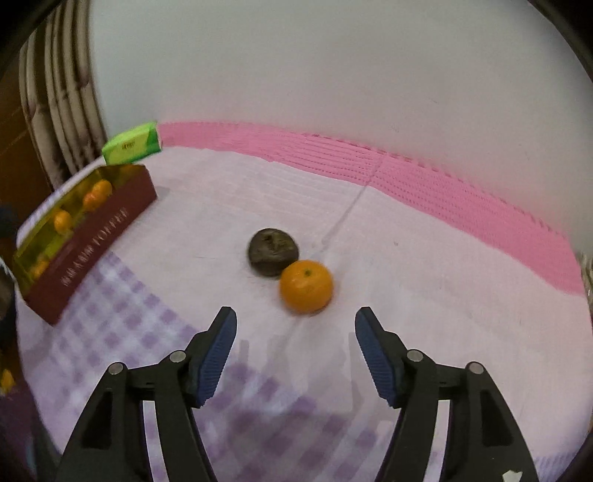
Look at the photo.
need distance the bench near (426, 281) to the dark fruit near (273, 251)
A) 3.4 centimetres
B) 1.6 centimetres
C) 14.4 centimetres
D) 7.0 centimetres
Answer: C
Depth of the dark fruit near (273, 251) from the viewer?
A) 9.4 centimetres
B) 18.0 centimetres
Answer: B
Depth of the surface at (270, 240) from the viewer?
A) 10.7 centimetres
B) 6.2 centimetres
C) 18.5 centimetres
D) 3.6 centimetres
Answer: C
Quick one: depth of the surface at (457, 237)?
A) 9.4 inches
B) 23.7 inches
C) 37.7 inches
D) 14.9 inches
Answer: A
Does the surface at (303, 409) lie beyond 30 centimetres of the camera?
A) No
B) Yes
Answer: A
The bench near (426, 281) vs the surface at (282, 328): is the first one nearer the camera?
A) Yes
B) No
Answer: B
